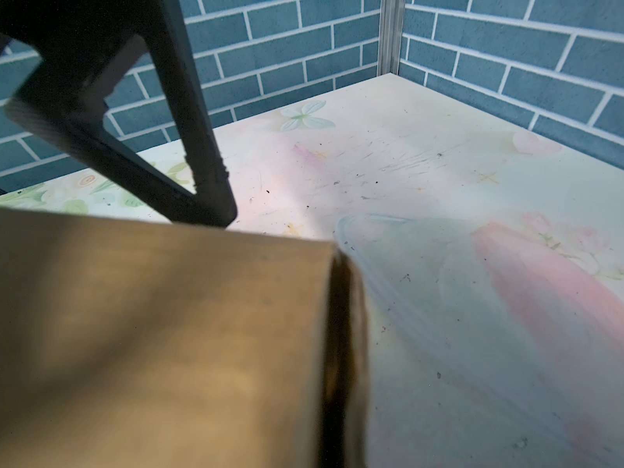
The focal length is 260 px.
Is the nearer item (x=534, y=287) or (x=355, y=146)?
(x=534, y=287)

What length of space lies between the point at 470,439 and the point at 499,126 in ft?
1.193

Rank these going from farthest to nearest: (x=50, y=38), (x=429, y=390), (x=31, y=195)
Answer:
(x=31, y=195) > (x=429, y=390) > (x=50, y=38)

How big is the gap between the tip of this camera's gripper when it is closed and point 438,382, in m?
0.111

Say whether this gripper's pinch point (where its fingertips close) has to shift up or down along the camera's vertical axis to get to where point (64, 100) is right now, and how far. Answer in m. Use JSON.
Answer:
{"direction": "up", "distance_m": 0.094}

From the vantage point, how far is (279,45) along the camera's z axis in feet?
1.583

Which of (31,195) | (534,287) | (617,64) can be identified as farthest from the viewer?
(31,195)

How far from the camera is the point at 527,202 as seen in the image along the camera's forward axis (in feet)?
0.850

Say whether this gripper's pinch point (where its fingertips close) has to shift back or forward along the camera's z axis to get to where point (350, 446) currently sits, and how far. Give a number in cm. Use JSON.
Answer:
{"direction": "back", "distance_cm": 2.7}

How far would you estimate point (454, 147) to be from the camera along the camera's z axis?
336 millimetres

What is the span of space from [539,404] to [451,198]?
180 millimetres

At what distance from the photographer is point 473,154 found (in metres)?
0.323

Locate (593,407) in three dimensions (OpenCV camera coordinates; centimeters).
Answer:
(16.1, 9.3, 14.4)

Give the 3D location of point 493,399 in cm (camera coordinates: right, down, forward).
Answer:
(10.8, 9.3, 15.3)

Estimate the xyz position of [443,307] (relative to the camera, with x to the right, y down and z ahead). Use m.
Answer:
(0.099, 0.052, 0.195)

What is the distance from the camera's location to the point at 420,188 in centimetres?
29.0

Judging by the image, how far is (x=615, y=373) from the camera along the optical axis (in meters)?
0.155

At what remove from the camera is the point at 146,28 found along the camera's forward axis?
82 mm

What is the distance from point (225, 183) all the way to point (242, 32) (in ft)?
1.541

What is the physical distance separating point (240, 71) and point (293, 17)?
0.123 metres

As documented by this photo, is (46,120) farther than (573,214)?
No

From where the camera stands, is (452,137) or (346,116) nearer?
(452,137)

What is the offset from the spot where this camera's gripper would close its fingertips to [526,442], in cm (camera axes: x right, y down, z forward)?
(11.7, 5.2, 4.5)

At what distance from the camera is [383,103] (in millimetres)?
446

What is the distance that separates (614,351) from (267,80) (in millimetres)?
554

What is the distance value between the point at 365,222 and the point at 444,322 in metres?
0.112

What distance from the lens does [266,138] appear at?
40.9 cm
